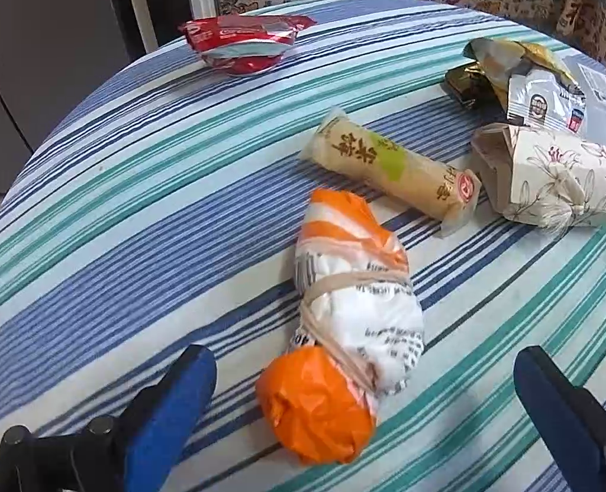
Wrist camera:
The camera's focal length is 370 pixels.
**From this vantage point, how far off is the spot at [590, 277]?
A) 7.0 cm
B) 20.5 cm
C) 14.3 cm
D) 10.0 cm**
C)

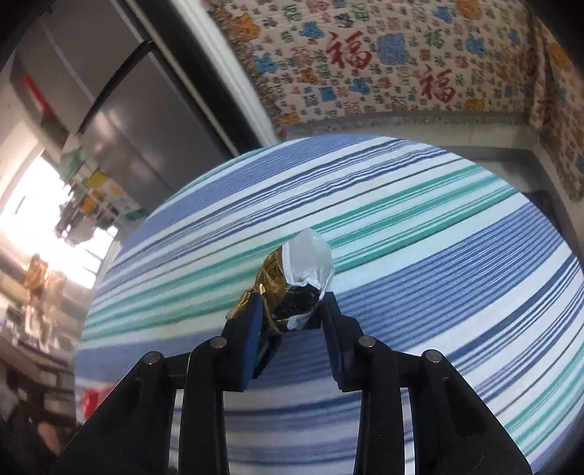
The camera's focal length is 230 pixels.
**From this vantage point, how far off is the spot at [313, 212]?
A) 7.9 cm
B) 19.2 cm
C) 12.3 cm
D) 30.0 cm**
B)

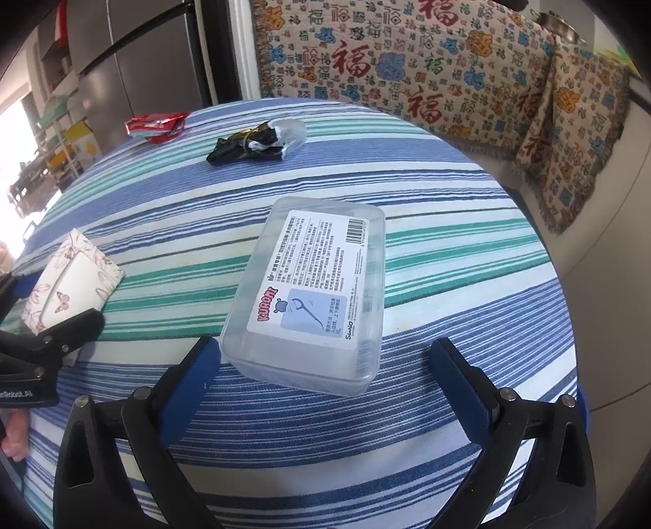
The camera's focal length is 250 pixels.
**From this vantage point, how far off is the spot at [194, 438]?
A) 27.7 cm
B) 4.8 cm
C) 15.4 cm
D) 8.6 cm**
D)

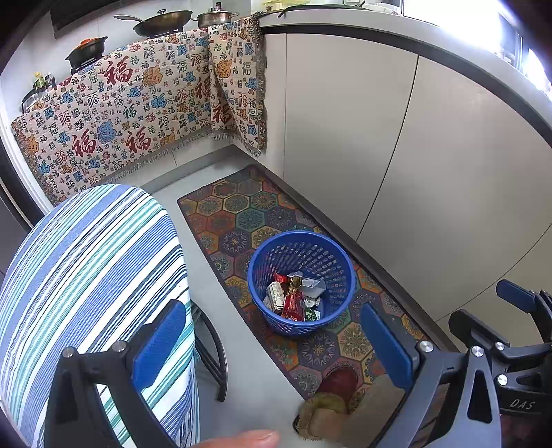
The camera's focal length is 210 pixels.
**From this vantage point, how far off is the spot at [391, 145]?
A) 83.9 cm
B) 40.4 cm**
B)

